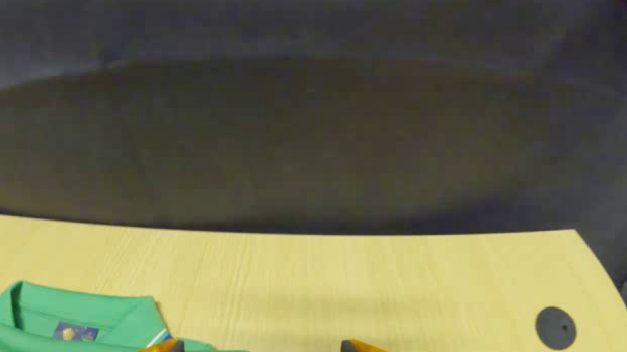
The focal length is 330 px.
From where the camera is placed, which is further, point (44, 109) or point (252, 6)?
point (44, 109)

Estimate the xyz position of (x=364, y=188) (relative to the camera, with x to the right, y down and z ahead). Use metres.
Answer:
(0.045, 0.012, 0.284)

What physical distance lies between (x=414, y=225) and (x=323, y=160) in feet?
0.43

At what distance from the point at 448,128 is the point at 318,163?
11.4 cm

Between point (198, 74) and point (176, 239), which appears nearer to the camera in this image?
point (198, 74)

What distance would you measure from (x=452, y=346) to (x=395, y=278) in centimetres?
8.2

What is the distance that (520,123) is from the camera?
0.25 meters

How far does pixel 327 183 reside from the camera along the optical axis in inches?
10.98

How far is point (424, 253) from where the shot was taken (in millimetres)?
280

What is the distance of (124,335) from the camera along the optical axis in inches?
6.50

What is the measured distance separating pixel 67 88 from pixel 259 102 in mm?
163

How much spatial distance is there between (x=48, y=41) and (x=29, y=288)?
244 mm

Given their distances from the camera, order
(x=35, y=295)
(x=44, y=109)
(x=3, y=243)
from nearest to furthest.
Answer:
(x=35, y=295) < (x=44, y=109) < (x=3, y=243)

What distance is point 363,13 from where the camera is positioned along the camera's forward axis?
192 millimetres

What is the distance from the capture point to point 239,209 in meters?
0.29

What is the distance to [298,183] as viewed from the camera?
0.28 m

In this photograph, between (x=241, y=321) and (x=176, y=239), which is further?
(x=176, y=239)

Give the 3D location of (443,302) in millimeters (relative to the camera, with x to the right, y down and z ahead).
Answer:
(108, 111, 228)

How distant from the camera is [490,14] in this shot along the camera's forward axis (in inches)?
7.46

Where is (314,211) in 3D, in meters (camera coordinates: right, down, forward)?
(0.001, 0.037, 0.298)

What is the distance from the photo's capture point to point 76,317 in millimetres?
173

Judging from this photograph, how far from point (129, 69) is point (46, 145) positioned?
0.13m

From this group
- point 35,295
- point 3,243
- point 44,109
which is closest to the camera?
point 35,295
